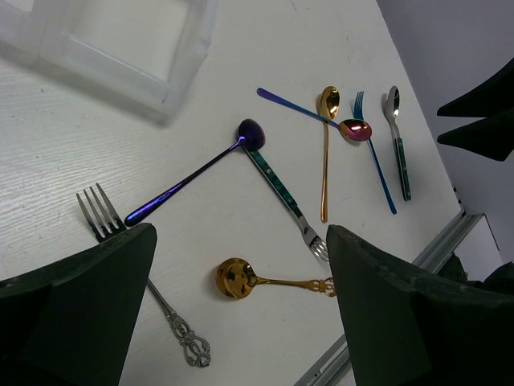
if the hand moves 200mm straight ahead, does it still fall short of the silver fork located at <109, 225> no
How far do the arm's fingertips sit from the teal handle located at <254, 154>? (Unit: mm) 246mm
Is the gold spoon located at <236, 277> within a radius of 80mm around the gripper fingertips? no
Give the lateral move that would center the gripper on the silver fork located at <109, 225>. (Unit: mm) 123mm to the left
